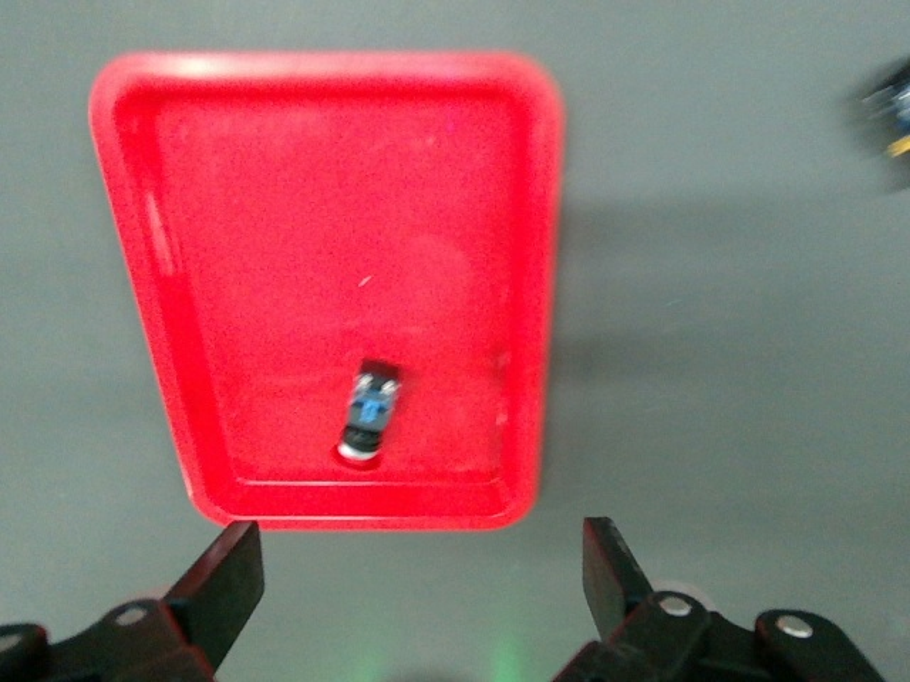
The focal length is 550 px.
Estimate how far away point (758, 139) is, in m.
0.338
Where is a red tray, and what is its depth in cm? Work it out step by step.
Position in the image: (327, 212)
Edges: (135, 291), (550, 291)
Size in pixels = 550 − 135 = 415 px
Real size ≈ 26.7 cm
Depth = focal length × real size ÷ size in pixels = 550 × 26.7 ÷ 415 = 35.4 cm
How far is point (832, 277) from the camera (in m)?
0.374
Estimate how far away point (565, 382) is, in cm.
40.9
